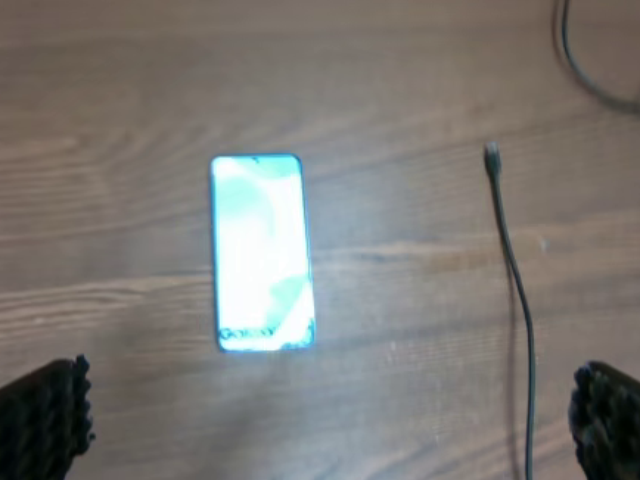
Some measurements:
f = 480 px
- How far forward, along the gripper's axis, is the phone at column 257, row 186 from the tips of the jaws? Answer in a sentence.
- The forward distance from the fingertips along the approach axis to the phone at column 257, row 186 is 293 mm.
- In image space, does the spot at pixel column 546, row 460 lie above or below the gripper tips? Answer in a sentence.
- In the photo, the spot at pixel column 546, row 460 is below the gripper tips.
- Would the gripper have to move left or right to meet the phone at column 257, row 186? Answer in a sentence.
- Relative to the end effector, the phone at column 257, row 186 falls on the left.
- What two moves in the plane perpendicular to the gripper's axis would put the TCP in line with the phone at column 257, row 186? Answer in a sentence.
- The gripper should go 47 mm to the left and 77 mm down.
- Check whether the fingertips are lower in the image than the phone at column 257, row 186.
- Yes.
